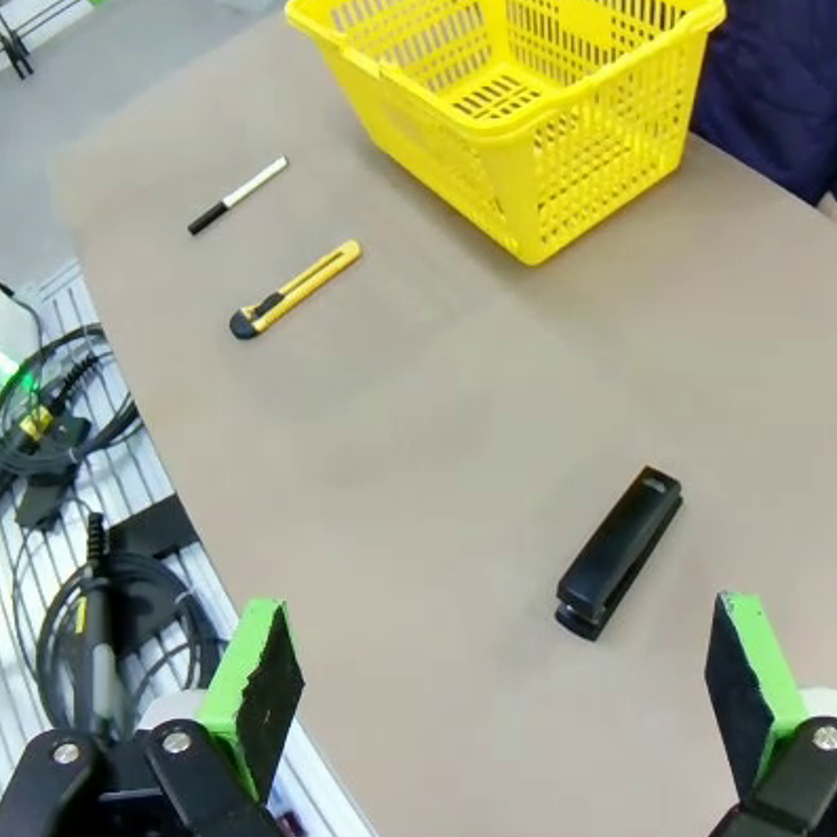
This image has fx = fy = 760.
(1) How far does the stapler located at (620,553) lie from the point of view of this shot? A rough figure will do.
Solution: 47 cm
